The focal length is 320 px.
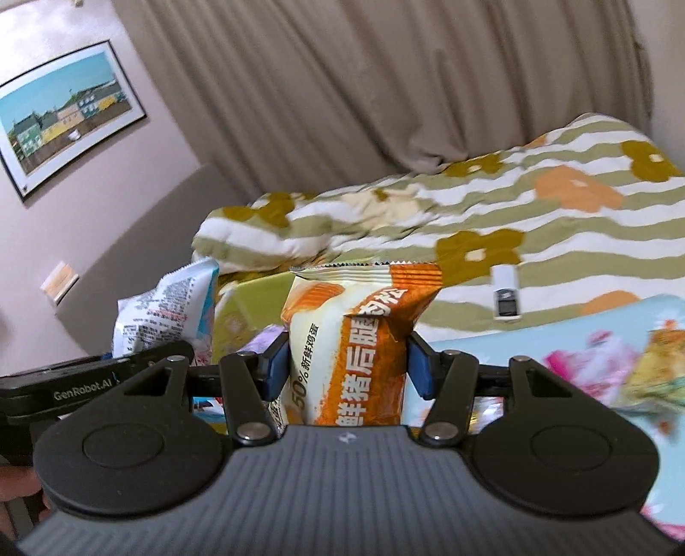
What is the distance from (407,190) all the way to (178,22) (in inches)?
52.75

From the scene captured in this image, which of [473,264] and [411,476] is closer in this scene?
[411,476]

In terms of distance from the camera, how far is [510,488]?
0.121 feet

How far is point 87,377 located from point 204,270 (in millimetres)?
119

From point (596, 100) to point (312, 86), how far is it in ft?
4.063

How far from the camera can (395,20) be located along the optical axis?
91.1 cm

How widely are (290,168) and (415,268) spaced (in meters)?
1.521

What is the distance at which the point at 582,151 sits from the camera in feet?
2.686

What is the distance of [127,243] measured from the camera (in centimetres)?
102.1

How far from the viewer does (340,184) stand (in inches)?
61.34

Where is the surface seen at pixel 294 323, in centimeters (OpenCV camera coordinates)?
(-2.0, 2.3, 11.9)

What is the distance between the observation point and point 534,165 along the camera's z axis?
2.821 feet

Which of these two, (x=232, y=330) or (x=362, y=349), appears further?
(x=232, y=330)

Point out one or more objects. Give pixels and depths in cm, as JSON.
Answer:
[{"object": "light blue board", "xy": [556, 342], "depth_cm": 32.1}, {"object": "white bag", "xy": [171, 312], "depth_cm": 19.3}, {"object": "yellow-green box", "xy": [248, 308], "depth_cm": 49.7}, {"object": "striped flower quilt", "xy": [534, 223], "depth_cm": 71.6}]

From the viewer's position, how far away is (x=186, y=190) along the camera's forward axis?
1322mm

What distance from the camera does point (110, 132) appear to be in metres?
1.029

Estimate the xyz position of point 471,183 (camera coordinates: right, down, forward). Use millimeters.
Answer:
(423, -269, 1001)
